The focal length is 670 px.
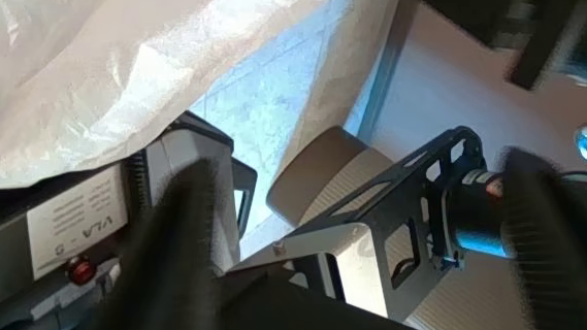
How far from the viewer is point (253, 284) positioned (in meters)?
0.523

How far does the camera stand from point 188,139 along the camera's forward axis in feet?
2.088

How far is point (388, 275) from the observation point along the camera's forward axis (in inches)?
24.59

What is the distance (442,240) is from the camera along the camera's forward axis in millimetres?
693

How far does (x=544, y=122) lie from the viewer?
1485 millimetres
